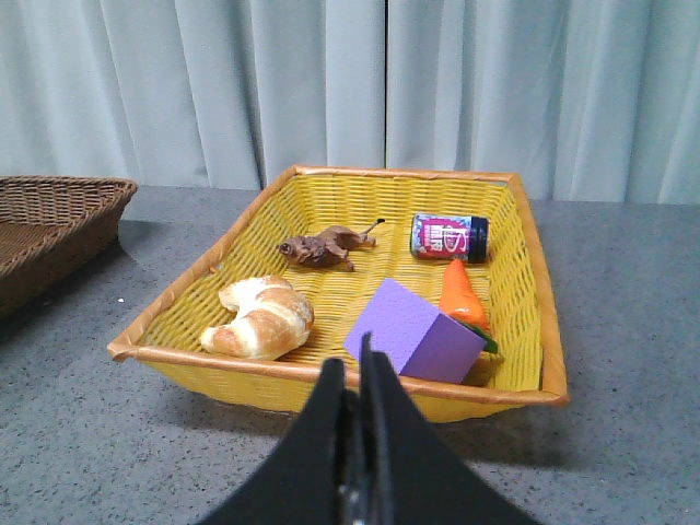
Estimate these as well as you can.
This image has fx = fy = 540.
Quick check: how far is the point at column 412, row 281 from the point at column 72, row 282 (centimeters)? 36.2
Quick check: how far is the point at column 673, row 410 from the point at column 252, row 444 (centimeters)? 29.8
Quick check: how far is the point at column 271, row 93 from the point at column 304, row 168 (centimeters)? 16.5
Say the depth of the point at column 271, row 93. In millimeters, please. 766
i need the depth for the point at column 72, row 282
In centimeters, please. 58.1
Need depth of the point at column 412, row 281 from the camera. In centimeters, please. 55.1
